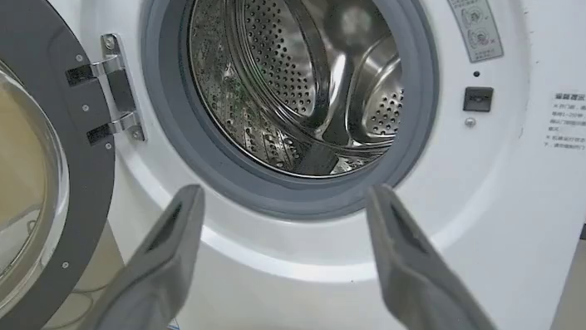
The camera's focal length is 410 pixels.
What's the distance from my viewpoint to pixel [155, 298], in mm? 76
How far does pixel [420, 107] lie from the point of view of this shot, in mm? 377
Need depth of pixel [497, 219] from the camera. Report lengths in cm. 38.0
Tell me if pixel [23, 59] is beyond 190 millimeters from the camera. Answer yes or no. yes
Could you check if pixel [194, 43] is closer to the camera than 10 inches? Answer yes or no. no
